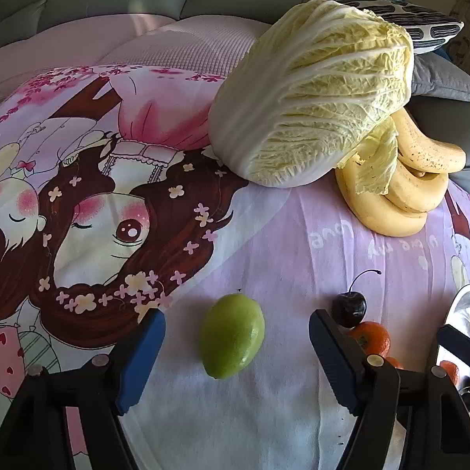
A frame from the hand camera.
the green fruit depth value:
5.0 inches
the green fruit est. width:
1.5 inches
